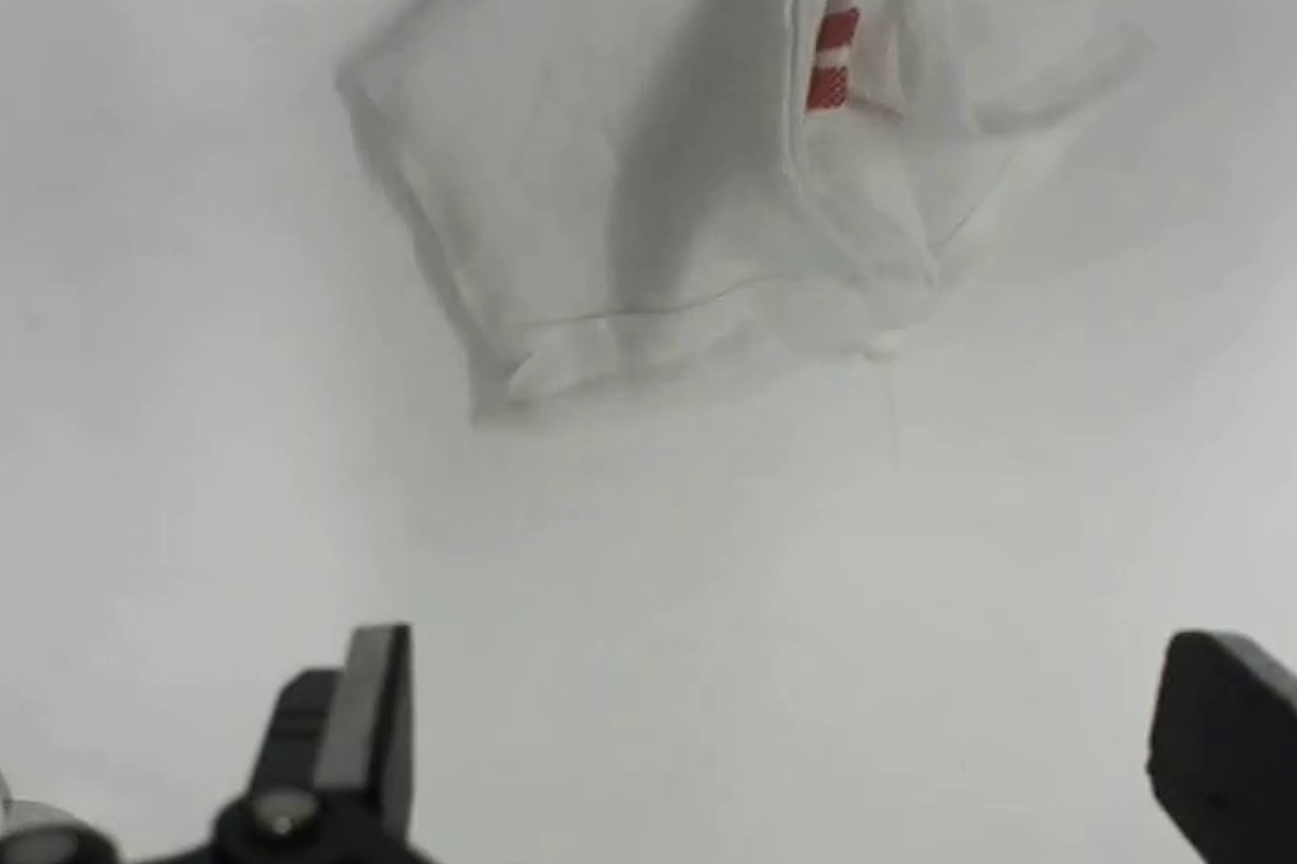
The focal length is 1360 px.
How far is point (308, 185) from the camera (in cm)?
43.8
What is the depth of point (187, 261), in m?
0.455
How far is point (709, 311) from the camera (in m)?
0.453
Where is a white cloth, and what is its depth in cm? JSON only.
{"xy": [674, 222], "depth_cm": 43.6}
